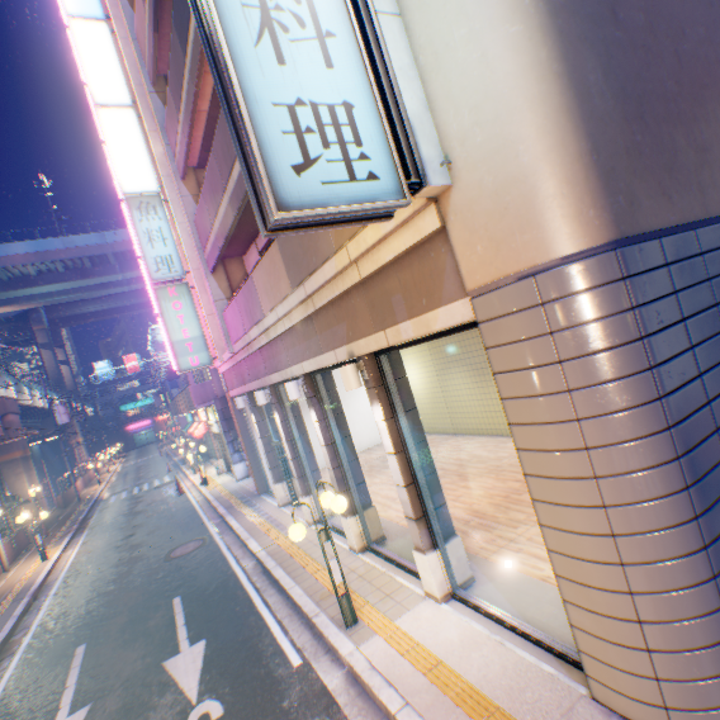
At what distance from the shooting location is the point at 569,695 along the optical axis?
449cm

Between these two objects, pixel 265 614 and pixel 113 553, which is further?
pixel 113 553

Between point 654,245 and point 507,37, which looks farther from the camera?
point 654,245

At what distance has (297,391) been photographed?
29.6 feet

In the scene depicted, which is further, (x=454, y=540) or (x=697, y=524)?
(x=454, y=540)

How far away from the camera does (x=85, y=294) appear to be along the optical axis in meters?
52.5

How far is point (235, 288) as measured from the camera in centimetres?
1363

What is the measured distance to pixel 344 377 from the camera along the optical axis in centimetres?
652

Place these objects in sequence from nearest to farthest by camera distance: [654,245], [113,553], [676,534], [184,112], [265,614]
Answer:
1. [676,534]
2. [654,245]
3. [265,614]
4. [184,112]
5. [113,553]

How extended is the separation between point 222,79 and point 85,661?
11061mm

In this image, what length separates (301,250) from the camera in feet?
23.1

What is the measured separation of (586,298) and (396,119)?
96.4 inches

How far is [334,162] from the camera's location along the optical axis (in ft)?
11.4

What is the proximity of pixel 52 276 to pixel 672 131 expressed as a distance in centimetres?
5785

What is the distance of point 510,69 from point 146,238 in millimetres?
14865

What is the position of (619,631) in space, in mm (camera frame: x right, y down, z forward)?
(2452, 2584, 3918)

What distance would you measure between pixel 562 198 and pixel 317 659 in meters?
7.22

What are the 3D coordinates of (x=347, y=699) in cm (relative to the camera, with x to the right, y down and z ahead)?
(-17, 464, 547)

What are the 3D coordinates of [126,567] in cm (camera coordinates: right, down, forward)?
(-794, 702, 1330)

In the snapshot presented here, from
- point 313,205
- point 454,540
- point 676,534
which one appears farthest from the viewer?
point 454,540

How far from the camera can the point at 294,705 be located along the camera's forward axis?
18.5ft

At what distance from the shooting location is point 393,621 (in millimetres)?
6481

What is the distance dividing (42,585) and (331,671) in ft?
44.6
